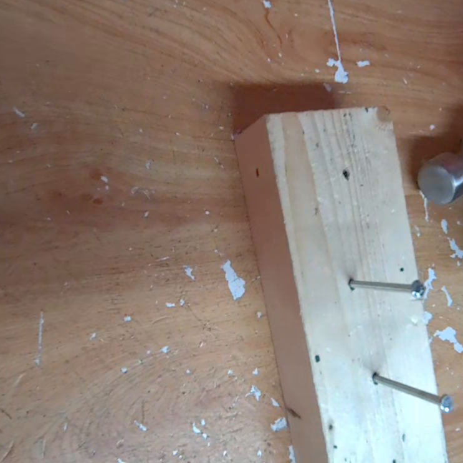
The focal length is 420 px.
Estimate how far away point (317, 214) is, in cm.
20.5
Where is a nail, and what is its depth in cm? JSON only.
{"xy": [441, 401], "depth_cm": 19.4}
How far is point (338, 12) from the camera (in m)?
0.265
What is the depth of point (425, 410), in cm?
23.3
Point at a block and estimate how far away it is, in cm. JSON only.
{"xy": [321, 171], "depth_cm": 20.6}
